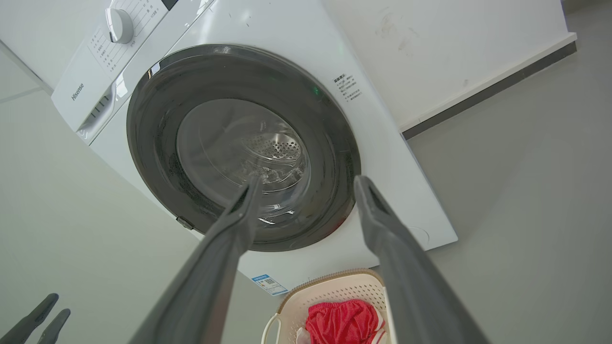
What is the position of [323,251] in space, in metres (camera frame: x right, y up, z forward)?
(0.058, -0.227, 0.653)

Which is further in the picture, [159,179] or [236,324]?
[236,324]

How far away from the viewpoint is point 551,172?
57.8cm

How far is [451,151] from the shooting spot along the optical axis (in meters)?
0.856

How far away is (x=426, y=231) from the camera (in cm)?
57.1

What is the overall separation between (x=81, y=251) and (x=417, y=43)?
5.294ft

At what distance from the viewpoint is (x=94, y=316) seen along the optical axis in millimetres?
944

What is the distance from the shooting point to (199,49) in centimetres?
36.1

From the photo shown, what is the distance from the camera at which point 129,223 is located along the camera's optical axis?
1203 millimetres

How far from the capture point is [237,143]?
536mm

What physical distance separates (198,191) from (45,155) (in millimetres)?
975

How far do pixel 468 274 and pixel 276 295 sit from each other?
1.951 ft

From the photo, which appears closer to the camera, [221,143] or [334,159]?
[334,159]

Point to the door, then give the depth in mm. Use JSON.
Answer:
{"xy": [153, 144], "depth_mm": 500}

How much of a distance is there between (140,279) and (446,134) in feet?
5.052

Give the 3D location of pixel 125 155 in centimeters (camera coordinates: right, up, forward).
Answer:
(-42.0, 3.2, 55.4)

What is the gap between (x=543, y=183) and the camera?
1.872ft
